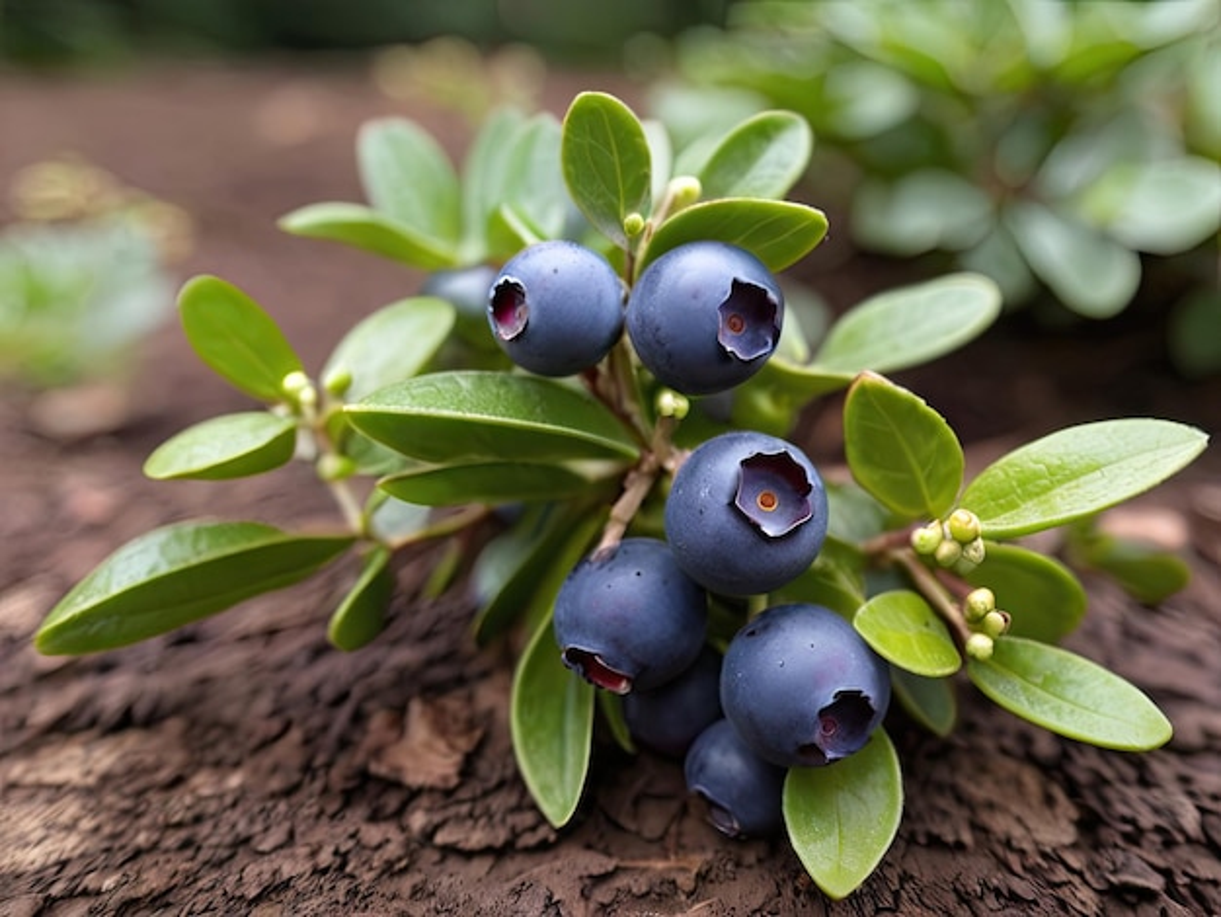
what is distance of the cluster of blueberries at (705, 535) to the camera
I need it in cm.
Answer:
12.8 centimeters
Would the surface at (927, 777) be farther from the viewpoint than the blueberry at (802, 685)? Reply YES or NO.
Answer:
YES
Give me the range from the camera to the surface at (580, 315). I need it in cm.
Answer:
13.1 centimeters
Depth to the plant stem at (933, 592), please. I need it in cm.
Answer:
14.0 centimeters
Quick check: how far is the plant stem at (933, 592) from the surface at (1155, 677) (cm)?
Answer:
3.6 centimeters
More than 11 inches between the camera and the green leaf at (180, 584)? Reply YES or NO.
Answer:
NO
